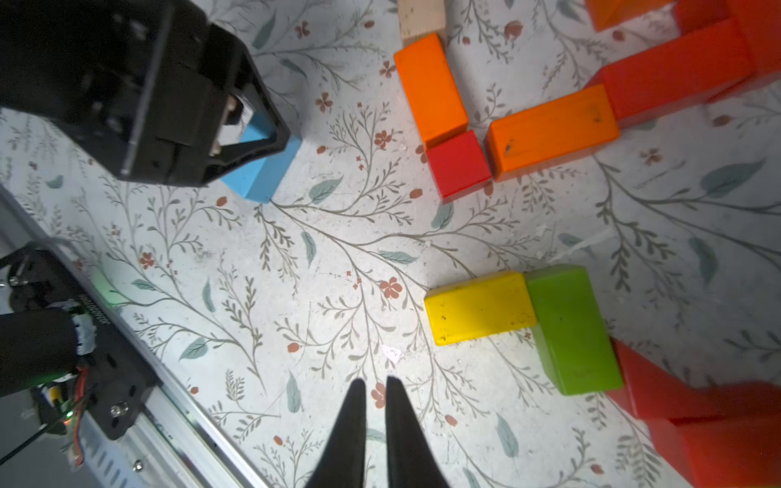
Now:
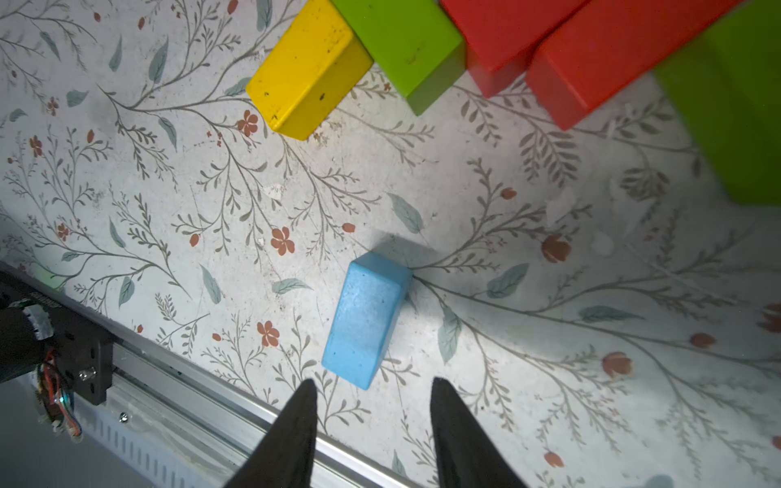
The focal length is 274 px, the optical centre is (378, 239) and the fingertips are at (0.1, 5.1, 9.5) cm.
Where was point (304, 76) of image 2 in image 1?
[483, 327]
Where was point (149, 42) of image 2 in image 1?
[322, 169]
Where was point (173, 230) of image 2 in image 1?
[274, 328]
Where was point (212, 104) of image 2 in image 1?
[362, 253]
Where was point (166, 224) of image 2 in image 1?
[269, 318]
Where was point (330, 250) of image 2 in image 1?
[426, 428]
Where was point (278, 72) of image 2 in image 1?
[459, 309]
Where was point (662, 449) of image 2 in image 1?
out of view
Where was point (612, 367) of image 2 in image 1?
out of view
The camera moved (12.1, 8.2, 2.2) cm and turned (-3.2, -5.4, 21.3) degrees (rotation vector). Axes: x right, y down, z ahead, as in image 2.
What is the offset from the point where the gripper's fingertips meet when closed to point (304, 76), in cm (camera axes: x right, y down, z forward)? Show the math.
Same point in image 1: (483, 327)
Lens distortion: small
With the camera's turn undone = (483, 327) rotated by (3.2, 5.4, -21.3) degrees = (535, 264)
Parallax in x = 535 - 304 = 231 px
Pixels from centre = 535 - 378 = 157 px
Depth = (focal length · move right - pixels from centre · move ahead) / parallax = (274 · 12.1 - 157 · 2.2) / 231 = (3315.4 - 345.4) / 231 = 2970 / 231 = 12.9 cm
Right of the camera ≈ -3.5 cm
Down from the camera ≈ -7.1 cm
Offset = (right, down, depth) - fingertips = (-3.5, -7.1, 12.9) - (0.1, 5.1, 9.5) = (-3.6, -12.2, 3.4) cm
Between the fingers? no
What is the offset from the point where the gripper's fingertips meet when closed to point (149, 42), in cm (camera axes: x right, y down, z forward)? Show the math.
Same point in image 1: (322, 169)
Lens distortion: small
With the camera's turn undone = (322, 169) rotated by (3.2, 5.4, -21.3) degrees = (323, 175)
Parallax in x = 323 - 149 = 174 px
Pixels from centre = 323 - 378 = -55 px
Depth = (focal length · move right - pixels from centre · move ahead) / parallax = (274 · 12.1 - (-55) · 2.2) / 174 = (3315.4 - (-121)) / 174 = 3436.4 / 174 = 19.7 cm
Right of the camera ≈ -16.4 cm
Down from the camera ≈ -13.2 cm
Offset = (right, down, depth) - fingertips = (-16.4, -13.2, 19.7) - (0.1, 5.1, 9.5) = (-16.5, -18.3, 10.2) cm
Between the fingers? no
